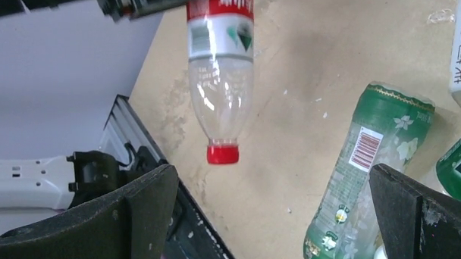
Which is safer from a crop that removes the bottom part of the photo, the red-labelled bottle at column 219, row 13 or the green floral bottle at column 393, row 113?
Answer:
the red-labelled bottle
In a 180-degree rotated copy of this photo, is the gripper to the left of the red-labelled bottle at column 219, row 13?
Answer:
yes
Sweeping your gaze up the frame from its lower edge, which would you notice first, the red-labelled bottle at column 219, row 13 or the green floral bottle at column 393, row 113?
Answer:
the green floral bottle
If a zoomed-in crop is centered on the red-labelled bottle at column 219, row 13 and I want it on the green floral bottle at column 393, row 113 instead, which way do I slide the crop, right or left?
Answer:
right
